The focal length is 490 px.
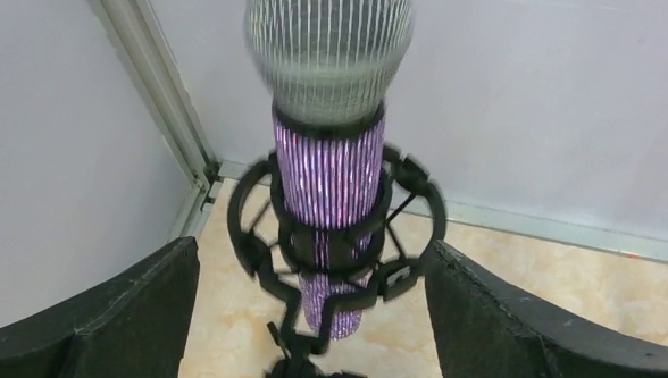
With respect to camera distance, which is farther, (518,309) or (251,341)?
(251,341)

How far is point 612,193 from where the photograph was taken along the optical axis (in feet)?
1.521

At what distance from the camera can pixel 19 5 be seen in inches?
12.06

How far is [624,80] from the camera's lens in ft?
1.169

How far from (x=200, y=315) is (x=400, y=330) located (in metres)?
0.191

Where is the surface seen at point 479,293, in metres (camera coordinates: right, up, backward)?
(0.030, -0.021, -0.102)

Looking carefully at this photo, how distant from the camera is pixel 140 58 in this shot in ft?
1.384

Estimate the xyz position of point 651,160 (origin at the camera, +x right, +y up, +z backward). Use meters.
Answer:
(0.261, 0.023, -0.416)

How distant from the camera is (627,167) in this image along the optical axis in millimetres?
430

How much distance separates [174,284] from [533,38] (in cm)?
31.1

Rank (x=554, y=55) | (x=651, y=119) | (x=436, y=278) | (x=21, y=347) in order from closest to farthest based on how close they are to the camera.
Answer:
(x=21, y=347)
(x=436, y=278)
(x=554, y=55)
(x=651, y=119)

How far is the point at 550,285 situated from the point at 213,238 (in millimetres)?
334

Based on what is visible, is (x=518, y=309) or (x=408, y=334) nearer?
(x=518, y=309)

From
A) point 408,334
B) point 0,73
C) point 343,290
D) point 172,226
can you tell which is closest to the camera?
point 343,290

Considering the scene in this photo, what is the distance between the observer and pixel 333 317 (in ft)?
0.899

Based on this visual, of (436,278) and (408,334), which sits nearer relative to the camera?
(436,278)

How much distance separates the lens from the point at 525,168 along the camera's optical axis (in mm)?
464

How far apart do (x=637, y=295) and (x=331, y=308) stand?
339 millimetres

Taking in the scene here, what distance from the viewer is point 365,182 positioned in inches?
8.78

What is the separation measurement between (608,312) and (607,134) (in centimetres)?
16.4

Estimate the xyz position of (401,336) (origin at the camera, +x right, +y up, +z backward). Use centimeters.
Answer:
(6.1, -13.4, -44.9)

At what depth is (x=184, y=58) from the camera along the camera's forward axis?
45.0 centimetres

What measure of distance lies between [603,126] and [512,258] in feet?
0.493
